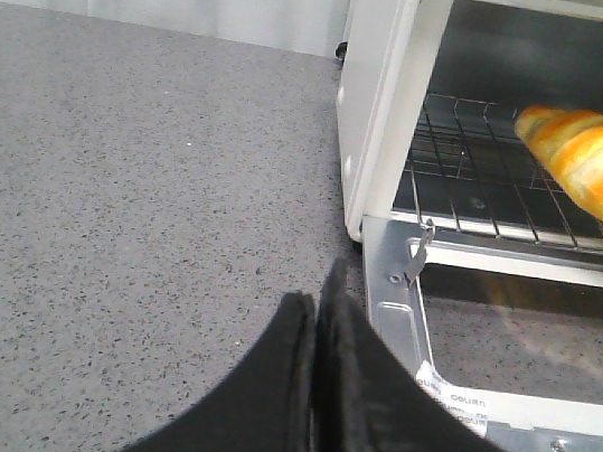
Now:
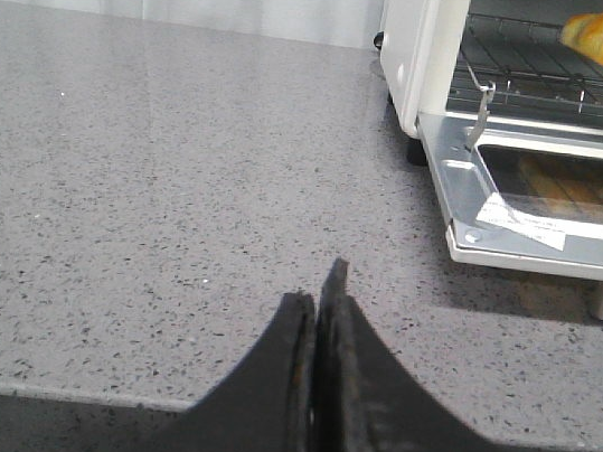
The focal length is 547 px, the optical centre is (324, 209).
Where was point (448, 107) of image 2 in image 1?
[395, 204]
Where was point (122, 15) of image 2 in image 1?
[65, 9]
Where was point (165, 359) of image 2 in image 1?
out of view
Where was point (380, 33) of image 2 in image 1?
[343, 44]
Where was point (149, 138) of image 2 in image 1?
[82, 229]
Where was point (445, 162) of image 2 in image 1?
[381, 304]
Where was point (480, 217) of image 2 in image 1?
hidden
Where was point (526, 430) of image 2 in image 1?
out of view
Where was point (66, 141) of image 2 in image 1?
out of view
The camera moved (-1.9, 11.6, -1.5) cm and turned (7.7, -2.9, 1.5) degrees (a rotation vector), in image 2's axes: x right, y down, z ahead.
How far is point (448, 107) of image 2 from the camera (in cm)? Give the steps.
Same point in image 1: (395, 204)
Lens distortion: small
Corrected for the turn = (395, 204) rotated by (-7.7, 2.9, -1.5) degrees = (425, 276)
Parallax in y = 276 - 107 = 169 px
Pixels from centre = 276 - 209 = 67 px
Depth = (focal length * move down - pixels from centre * move ahead) / parallax = (547 * 11.6 - 67 * (-1.5)) / 169 = (6345.2 - (-100.5)) / 169 = 6445.7 / 169 = 38.1 cm
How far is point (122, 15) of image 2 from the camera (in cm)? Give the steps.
Same point in image 1: (65, 9)
Lens distortion: small
Corrected for the turn = (65, 9) rotated by (-7.7, 2.9, -1.5) degrees = (103, 98)
Parallax in y = 98 - 15 = 83 px
Pixels from centre = 98 - 209 = -111 px
Depth = (focal length * move down - pixels from centre * move ahead) / parallax = (547 * 11.6 - (-111) * (-1.5)) / 83 = (6345.2 - 166.5) / 83 = 6178.7 / 83 = 74.4 cm
